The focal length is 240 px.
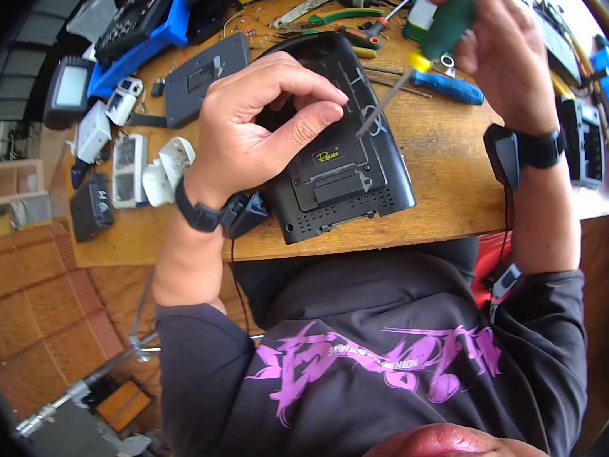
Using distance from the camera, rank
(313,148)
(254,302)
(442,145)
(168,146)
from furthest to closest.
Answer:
(254,302) → (168,146) → (442,145) → (313,148)

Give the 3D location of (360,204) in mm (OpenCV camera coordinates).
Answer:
(51, -22, 213)

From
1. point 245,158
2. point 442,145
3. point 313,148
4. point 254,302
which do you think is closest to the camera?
point 245,158

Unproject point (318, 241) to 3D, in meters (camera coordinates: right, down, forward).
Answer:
(0.018, 0.017, 0.316)

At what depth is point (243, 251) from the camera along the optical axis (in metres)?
0.344

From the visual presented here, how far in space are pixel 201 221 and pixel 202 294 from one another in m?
0.138

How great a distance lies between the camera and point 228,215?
0.825 feet

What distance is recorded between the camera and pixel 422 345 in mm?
243

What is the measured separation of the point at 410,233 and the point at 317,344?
0.187 metres

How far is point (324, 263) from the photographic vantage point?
464mm

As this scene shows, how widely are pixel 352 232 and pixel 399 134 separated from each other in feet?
0.461

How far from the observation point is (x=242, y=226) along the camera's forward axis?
264 mm

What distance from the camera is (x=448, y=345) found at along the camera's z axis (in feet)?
0.726

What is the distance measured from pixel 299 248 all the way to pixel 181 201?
16.8 cm

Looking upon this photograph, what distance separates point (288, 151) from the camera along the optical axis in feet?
0.558

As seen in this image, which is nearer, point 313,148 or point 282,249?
point 313,148

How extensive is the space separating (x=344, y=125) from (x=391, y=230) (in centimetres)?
15.4

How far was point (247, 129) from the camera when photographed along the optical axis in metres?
0.162

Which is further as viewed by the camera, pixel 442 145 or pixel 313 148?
pixel 442 145

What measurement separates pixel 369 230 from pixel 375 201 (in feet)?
0.303

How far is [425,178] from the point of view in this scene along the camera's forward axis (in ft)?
0.873

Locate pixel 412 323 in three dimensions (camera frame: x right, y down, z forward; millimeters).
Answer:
(138, 122, 266)

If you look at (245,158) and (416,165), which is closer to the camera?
(245,158)
